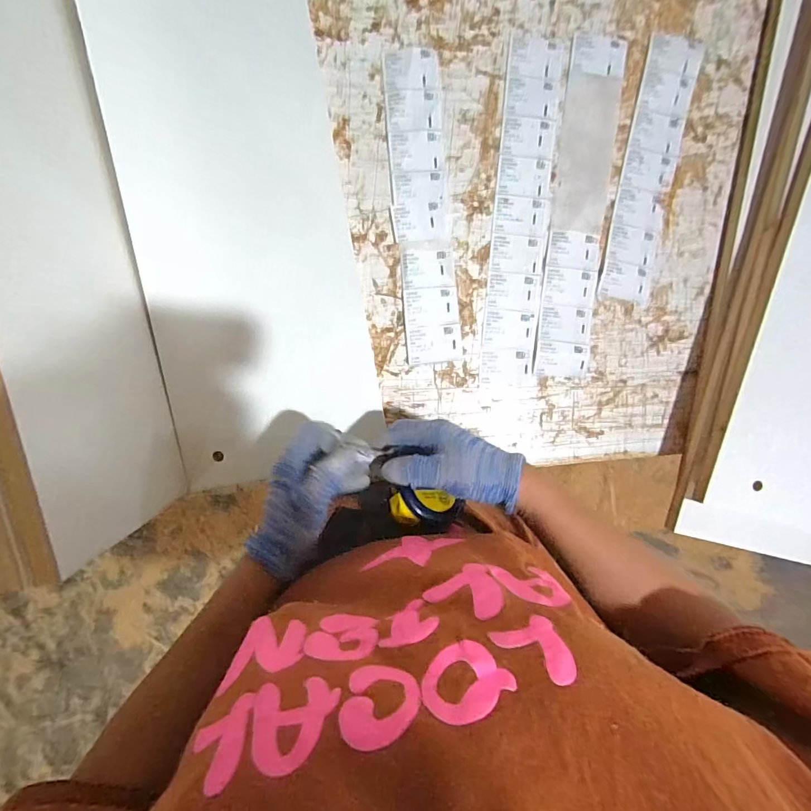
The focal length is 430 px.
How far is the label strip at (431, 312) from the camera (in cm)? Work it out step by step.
Endpoints: (425, 244), (435, 364)
Actual size ≈ 13.1 cm
Size in pixels = √((435 − 425)² + (364 − 244)²) = 120 px
Depth = focal length × actual size ÷ size in pixels = 430 × 13.1 ÷ 120 = 46.9 cm
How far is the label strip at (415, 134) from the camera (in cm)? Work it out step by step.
Endpoints: (410, 48), (422, 242)
Actual size ≈ 20.4 cm
Size in pixels = √((422 − 410)² + (242 − 48)²) = 194 px
Depth = focal length × actual size ÷ size in pixels = 430 × 20.4 ÷ 194 = 45.2 cm
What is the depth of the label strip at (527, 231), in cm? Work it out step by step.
Endpoints: (538, 38), (502, 387)
Actual size ≈ 38.2 cm
Size in pixels = √((538 − 502)² + (387 − 38)²) = 351 px
Depth = focal length × actual size ÷ size in pixels = 430 × 38.2 ÷ 351 = 46.8 cm
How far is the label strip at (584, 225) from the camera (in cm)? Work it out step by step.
Endpoints: (600, 35), (557, 377)
Actual size ≈ 37.6 cm
Size in pixels = √((600 − 557)² + (377 − 35)²) = 345 px
Depth = focal length × actual size ÷ size in pixels = 430 × 37.6 ÷ 345 = 46.9 cm
